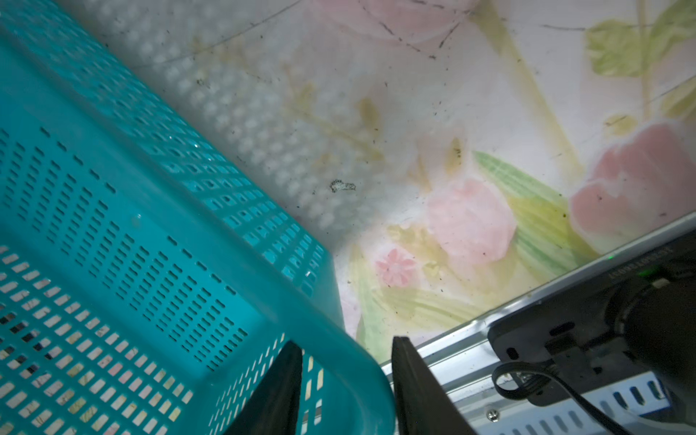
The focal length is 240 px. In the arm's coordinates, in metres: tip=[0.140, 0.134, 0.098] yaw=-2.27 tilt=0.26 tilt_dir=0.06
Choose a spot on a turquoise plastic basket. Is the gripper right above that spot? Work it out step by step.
Turquoise plastic basket: pixel (163, 277)
Where the gripper would land: (368, 251)
Error right in the picture ≈ -0.183 m
Error up in the picture ≈ -0.037 m
Picture right, in the arm's axes = (cos(yaw), sin(yaw)) = (cos(-2.27), sin(-2.27)) = (-0.644, -0.765)
Picture up, in the arm's axes = (-sin(yaw), cos(yaw)) = (0.765, -0.644)
Move = error right × picture right + error up × picture up = -0.183 × (-0.644, -0.765) + (-0.037) × (0.765, -0.644) = (0.090, 0.164) m
New position = tip + move = (0.140, 0.134) + (0.090, 0.164) = (0.230, 0.298) m
Distance to move = √(0.090² + 0.164²) = 0.187 m
Lined up (within 0.02 m)? 0.187 ≥ 0.02, so no
